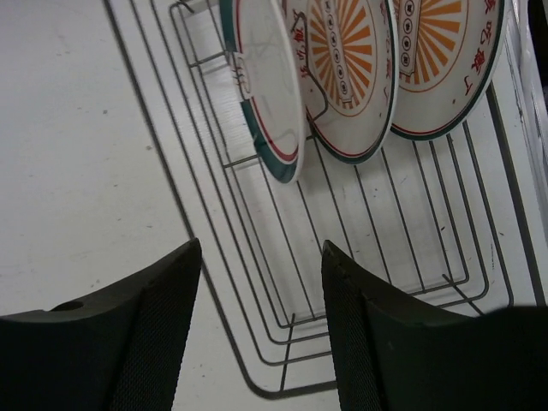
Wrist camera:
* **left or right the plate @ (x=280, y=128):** Right.
